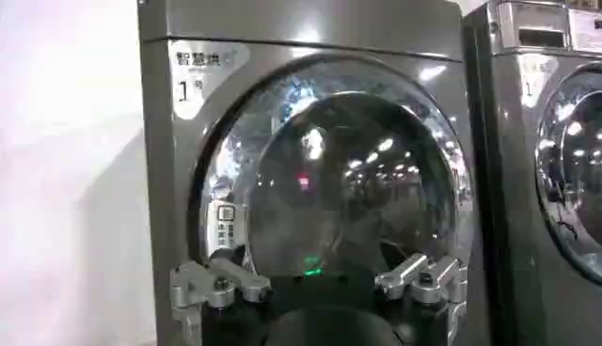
Question: Which is the closer of the two, the spot at pixel (358, 198) or the spot at pixel (234, 142)?
Answer: spot at pixel (234, 142)

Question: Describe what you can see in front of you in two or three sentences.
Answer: A large grey machine with a round, glossy door stands directly ahead, with part of a similar machine to its right. A pale wall is on the left, and bright lights are reflected in the door. At the bottom of the view are metallic gripper parts with a dark body between them.

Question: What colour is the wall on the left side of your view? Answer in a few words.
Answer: White, with grey shadow.

Question: Give me the depth of the spot at pixel (403, 17). [mm] Number only.
Answer: 618

Question: Note to self: check how much farther the dryer door at (340, 178) is from the camera than the spot at pixel (153, 124). [mm] Number only.
Answer: 107

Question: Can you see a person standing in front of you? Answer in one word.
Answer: No

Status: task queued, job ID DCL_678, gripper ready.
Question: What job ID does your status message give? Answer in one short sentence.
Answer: The job ID is DCL_678.

